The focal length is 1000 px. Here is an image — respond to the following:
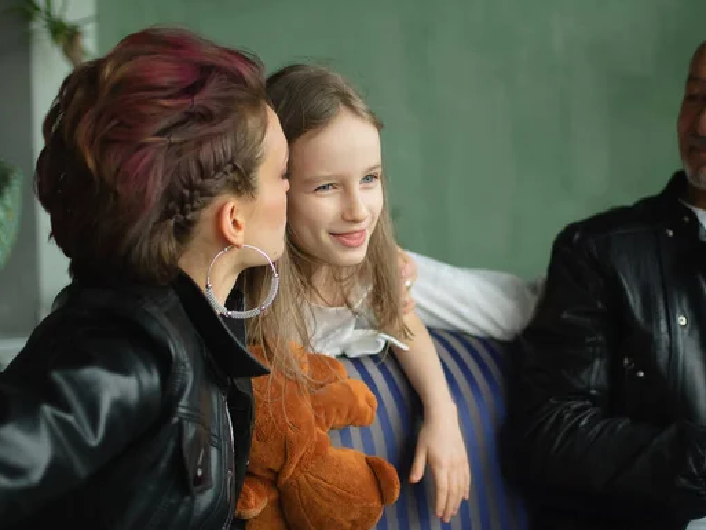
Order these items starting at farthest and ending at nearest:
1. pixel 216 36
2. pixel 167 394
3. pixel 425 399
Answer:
pixel 216 36 → pixel 425 399 → pixel 167 394

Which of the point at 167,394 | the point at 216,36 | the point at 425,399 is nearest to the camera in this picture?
the point at 167,394

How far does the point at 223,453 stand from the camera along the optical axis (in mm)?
1173

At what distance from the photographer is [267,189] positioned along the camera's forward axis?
123 centimetres

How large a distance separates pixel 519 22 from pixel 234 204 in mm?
3829

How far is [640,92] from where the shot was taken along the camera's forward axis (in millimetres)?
4760

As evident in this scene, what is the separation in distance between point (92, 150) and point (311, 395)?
60 centimetres

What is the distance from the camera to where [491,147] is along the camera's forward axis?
488cm

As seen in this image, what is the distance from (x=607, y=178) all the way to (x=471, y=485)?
3267 millimetres

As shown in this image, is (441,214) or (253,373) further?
(441,214)

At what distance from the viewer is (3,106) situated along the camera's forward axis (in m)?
4.95

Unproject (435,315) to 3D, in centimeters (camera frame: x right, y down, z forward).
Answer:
(16, 10, 196)

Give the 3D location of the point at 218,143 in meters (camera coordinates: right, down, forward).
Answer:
(-0.16, -0.14, 1.15)

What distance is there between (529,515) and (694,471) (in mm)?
357

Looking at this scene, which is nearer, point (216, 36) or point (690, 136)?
point (690, 136)

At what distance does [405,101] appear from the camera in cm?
483

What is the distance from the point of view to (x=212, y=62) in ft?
3.81

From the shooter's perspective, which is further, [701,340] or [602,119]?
[602,119]

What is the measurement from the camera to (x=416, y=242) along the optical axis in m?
4.95

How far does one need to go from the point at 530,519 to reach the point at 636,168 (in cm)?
322

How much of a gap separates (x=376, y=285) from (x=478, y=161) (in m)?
3.32

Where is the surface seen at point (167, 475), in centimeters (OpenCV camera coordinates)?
(-20, 23, 108)

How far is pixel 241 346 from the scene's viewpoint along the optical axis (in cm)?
115
